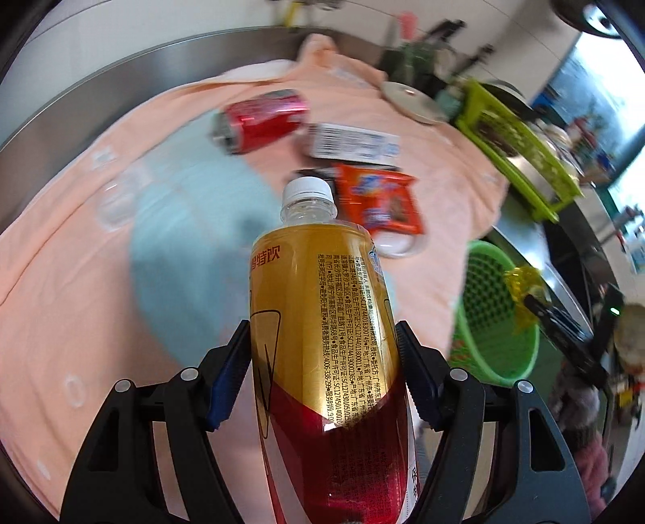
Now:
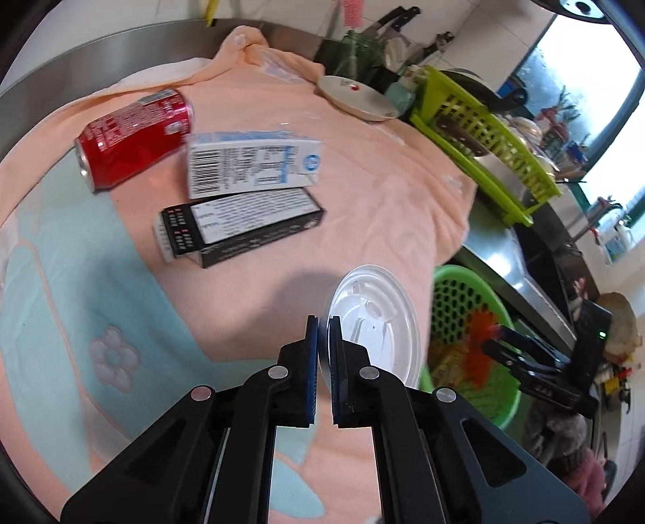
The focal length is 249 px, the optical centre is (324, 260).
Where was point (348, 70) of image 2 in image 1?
[404, 77]
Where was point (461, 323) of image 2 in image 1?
[490, 295]
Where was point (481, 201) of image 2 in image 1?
[514, 197]
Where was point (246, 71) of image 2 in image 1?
[320, 73]
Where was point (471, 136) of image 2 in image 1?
[505, 140]
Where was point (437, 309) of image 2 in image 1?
[472, 281]
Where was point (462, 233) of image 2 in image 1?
[492, 216]
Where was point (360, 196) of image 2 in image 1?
[419, 180]
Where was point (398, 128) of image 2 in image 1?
[446, 131]
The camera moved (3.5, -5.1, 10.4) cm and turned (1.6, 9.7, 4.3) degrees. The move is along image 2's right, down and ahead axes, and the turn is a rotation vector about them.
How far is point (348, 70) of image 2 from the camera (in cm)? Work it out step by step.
Same point in image 1: (404, 77)
Lens distortion: too large to triangulate
Estimated depth ≈ 48.7 cm
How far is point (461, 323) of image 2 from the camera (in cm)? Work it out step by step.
Same point in image 1: (490, 295)
Lens distortion: too large to triangulate
Estimated depth ≈ 41.4 cm
